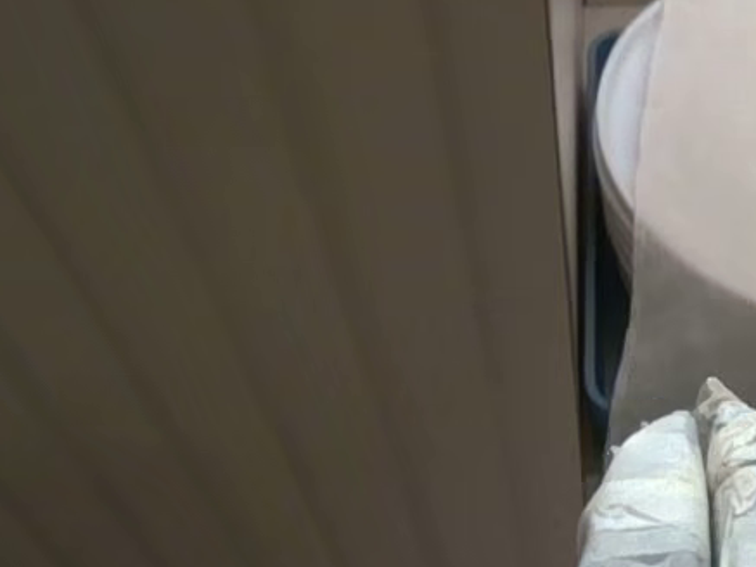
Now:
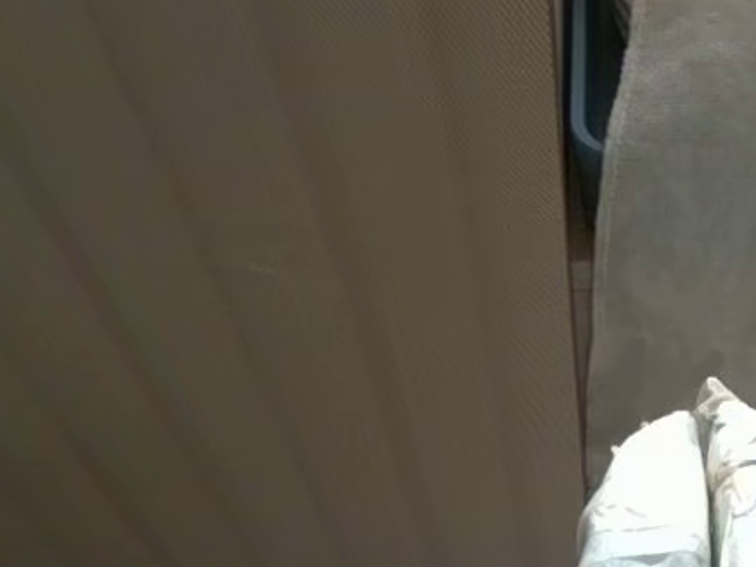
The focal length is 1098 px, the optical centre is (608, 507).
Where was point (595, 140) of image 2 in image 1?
[604, 399]
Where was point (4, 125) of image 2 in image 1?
[168, 408]
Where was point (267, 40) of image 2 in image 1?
[369, 364]
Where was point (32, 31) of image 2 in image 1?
[199, 358]
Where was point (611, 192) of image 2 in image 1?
[617, 434]
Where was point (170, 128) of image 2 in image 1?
[291, 410]
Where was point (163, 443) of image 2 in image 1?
out of view
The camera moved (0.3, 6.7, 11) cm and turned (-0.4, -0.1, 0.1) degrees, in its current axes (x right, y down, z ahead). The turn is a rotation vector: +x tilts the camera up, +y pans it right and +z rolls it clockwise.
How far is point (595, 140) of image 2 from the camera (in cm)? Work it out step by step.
In image 1: (604, 399)
Lens distortion: small
With the camera's turn undone = (604, 399) rotated by (0.4, 0.1, -0.1) degrees = (606, 391)
Disparity in y = 391 - 140 = 251 px
Pixels from centre = 391 - 507 = -116 px
Depth = (focal length · move down - pixels from centre · move ahead) / disparity = (1098 · 6.7 - (-116) · 11) / 251 = (7356.6 - (-1276)) / 251 = 8632.6 / 251 = 34.4 cm
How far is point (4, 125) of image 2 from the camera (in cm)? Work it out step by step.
In image 1: (168, 408)
Lens distortion: too large to triangulate
Depth by eye ≈ 30.4 cm
